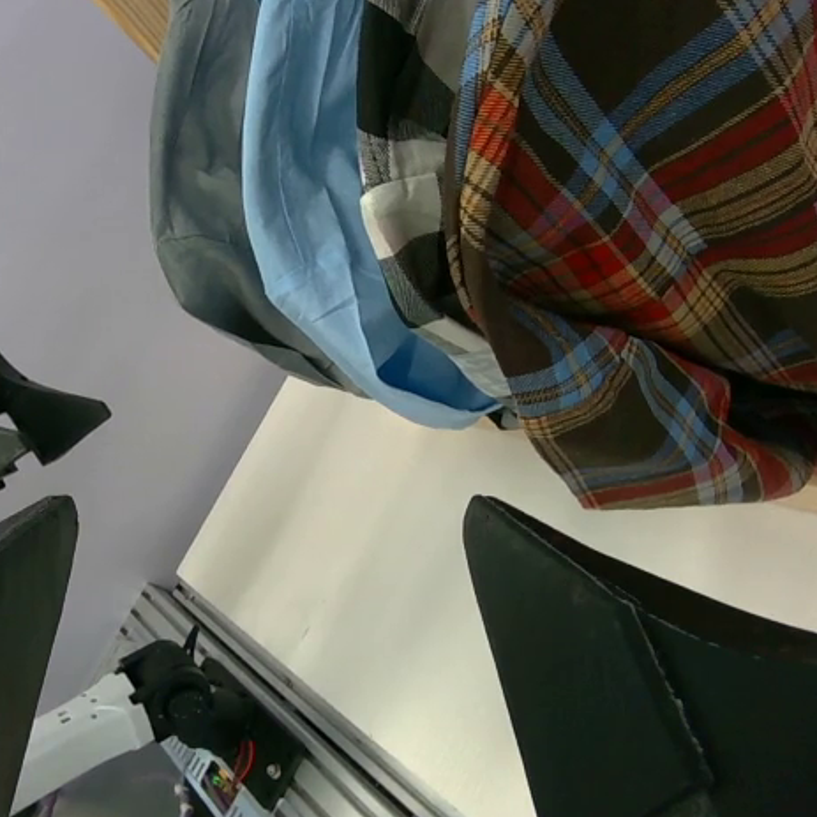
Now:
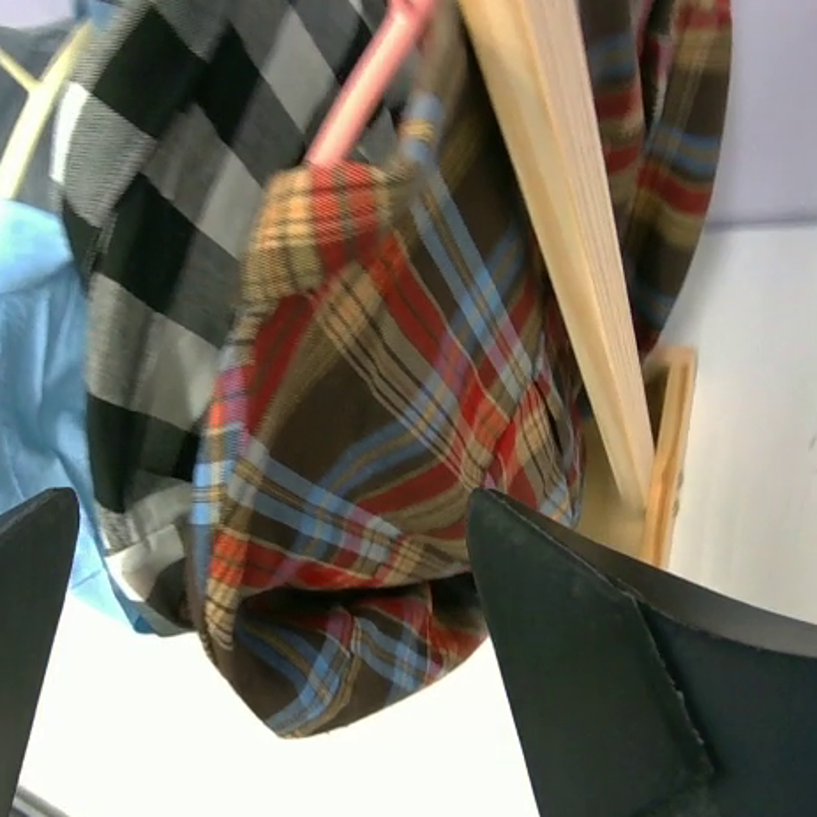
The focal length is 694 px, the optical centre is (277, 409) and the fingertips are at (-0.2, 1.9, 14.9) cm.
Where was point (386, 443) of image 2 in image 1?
[702, 60]
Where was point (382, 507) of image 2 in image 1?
[683, 187]
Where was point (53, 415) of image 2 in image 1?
[327, 147]
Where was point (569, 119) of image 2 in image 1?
out of view
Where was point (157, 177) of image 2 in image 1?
out of view
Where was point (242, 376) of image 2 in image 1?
out of view
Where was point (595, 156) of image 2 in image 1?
out of view
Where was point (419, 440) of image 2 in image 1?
[749, 53]
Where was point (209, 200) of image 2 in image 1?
out of view
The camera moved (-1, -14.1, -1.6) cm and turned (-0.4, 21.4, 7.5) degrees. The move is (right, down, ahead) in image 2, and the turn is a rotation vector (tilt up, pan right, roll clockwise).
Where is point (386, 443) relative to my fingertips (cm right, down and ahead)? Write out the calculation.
Match in image 1: (702, 60)
Lens distortion: small
Without the rotation = (702, 60) rotated by (0.4, -21.4, -7.5) degrees = (361, 67)
Disparity in y = 67 - 443 = -376 px
Pixels from centre = 67 - 409 = -342 px
Depth = (focal length * move down - pixels from centre * move ahead) / disparity = (694 * (-14.1) - (-342) * (-1.6)) / (-376) = (-9785.4 - 547.2) / (-376) = -10332.6 / (-376) = 27.5 cm
Right of the camera = (x - centre x) * depth / focal length = (386 - 277) * 27.5 / 694 = 4.3 cm
Down from the camera = (y - centre y) * depth / focal length = (443 - 409) * 27.5 / 694 = 1.3 cm
Offset = (right, down, depth) - fingertips = (4.3, 1.3, 27.5) - (-0.2, 1.9, 14.9) = (4.5, -0.6, 12.6) cm
Between the fingers? no
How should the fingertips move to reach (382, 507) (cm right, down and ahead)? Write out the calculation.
Match in image 1: (683, 187)
Lens distortion: small
Without the rotation = (683, 187) rotated by (0.4, -21.4, -7.5) degrees = (360, 179)
Disparity in y = 179 - 507 = -328 px
Pixels from centre = 179 - 409 = -230 px
Depth = (focal length * move down - pixels from centre * move ahead) / disparity = (694 * (-14.1) - (-230) * (-1.6)) / (-328) = (-9785.4 - 368) / (-328) = -10153.4 / (-328) = 31.0 cm
Right of the camera = (x - centre x) * depth / focal length = (382 - 277) * 31.0 / 694 = 4.7 cm
Down from the camera = (y - centre y) * depth / focal length = (507 - 409) * 31.0 / 694 = 4.4 cm
Offset = (right, down, depth) - fingertips = (4.7, 4.4, 31.0) - (-0.2, 1.9, 14.9) = (4.9, 2.5, 16.1) cm
Between the fingers? no
